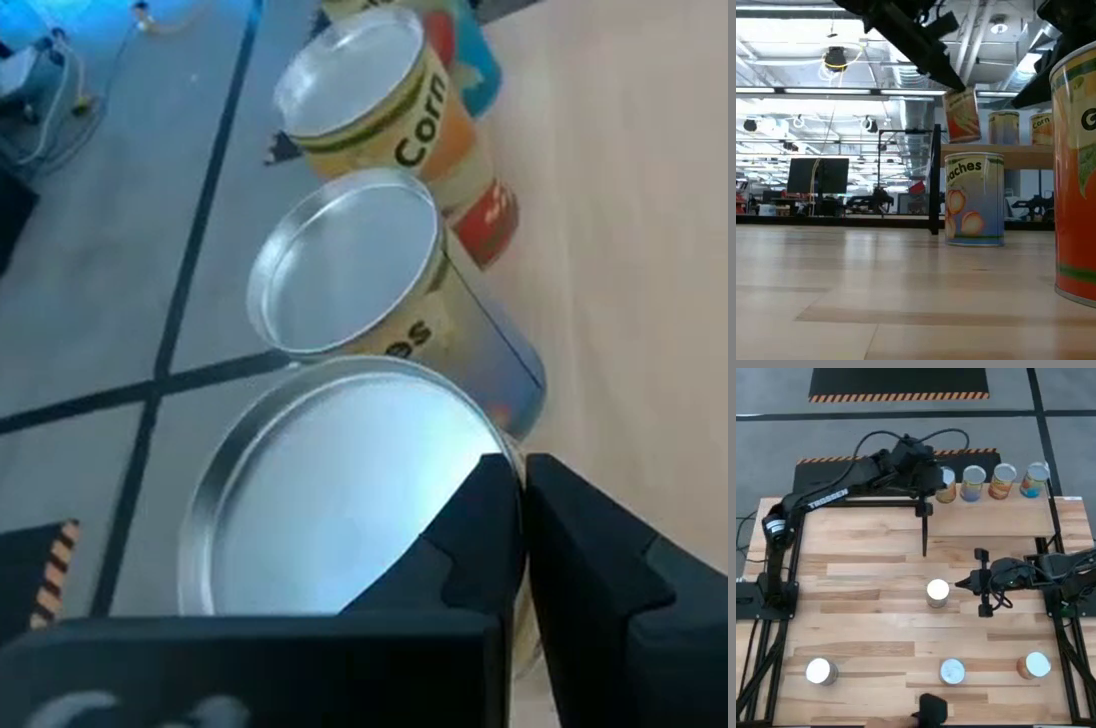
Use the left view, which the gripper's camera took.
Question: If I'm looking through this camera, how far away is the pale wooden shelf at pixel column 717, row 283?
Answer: Approximately 22.3 centimeters

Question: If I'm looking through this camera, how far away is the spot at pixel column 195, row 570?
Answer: Approximately 13.2 centimeters

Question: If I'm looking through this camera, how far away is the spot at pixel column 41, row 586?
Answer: Approximately 185.3 centimeters

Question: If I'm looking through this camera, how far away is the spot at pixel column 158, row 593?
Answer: Approximately 162.1 centimeters

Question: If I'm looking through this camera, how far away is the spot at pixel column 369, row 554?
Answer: Approximately 11.8 centimeters

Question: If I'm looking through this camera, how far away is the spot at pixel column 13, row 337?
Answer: Approximately 259.4 centimeters

